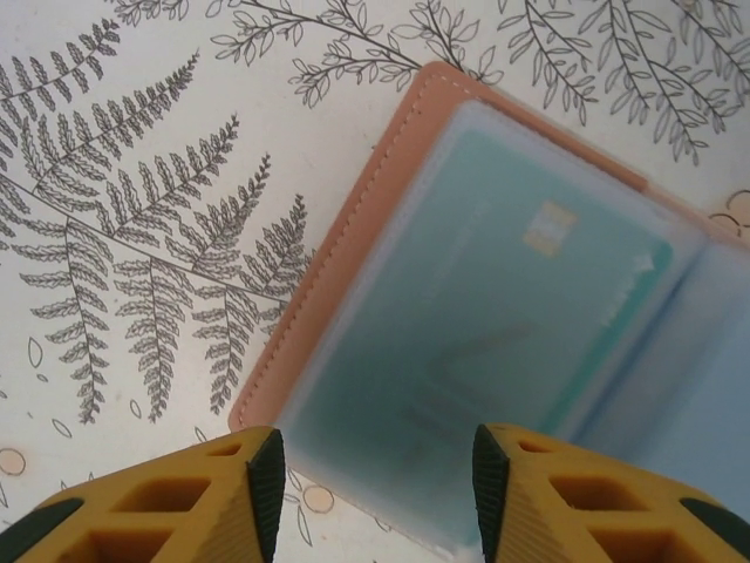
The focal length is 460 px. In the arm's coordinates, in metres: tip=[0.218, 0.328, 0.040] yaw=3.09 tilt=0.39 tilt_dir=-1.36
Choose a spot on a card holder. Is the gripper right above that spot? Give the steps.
Card holder: at (470, 317)
Where the gripper would land: (386, 417)
Gap right in the image ~ 0.019 m
Gap up in the image ~ 0.024 m
Image right, in the arm's axes = (cos(yaw), sin(yaw)) = (cos(3.09), sin(3.09)) = (-0.999, 0.052)
Image up, in the arm's axes = (-sin(yaw), cos(yaw)) = (-0.052, -0.999)
Move = gap right * image right + gap up * image up = 0.019 * (-0.999, 0.052) + 0.024 * (-0.052, -0.999) = (-0.020, -0.023) m
Goal = tip + move = (0.218, 0.328) + (-0.020, -0.023) = (0.198, 0.305) m
Distance to move = sqrt((-0.020)**2 + (-0.023)**2) = 0.030 m
Lined up (within 0.02 m)? 0.030 >= 0.02, so no
